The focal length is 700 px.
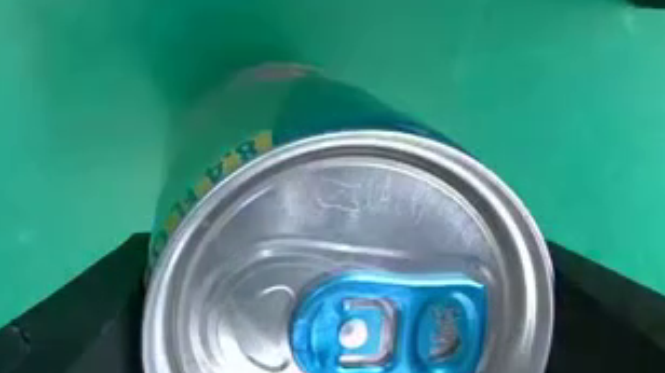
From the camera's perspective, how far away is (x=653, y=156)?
26.7 cm

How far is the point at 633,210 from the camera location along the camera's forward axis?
27.2cm

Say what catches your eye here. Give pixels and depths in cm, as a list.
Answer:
- upright blue can (344, 333): 9.3 cm

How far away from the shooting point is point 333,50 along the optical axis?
233 millimetres

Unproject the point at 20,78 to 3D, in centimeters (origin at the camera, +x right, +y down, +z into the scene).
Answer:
(-10.0, -3.4, 21.6)

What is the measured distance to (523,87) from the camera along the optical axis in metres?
0.250

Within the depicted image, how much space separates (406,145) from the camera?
0.291ft

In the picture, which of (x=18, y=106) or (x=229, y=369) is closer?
(x=229, y=369)

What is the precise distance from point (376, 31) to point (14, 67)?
4.66 inches

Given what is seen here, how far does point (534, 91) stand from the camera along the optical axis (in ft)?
0.824

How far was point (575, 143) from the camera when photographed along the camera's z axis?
259 millimetres

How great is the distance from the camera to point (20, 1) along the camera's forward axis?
210 mm

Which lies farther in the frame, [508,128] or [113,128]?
[508,128]

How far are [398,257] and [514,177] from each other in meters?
0.175

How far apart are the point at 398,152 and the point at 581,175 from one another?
19.3 cm

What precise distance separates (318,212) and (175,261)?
0.062 feet

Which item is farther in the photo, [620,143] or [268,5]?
[620,143]

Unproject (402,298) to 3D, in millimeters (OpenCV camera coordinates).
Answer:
(9, 14, 93)
